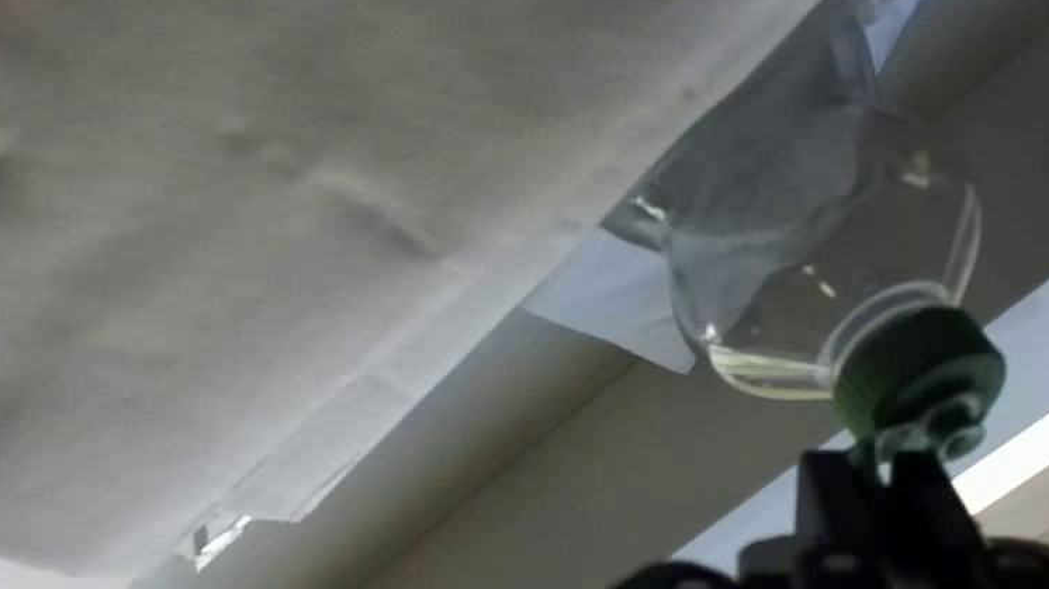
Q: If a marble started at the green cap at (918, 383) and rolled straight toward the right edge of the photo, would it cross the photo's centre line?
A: no
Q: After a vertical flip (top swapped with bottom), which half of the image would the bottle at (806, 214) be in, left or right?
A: right
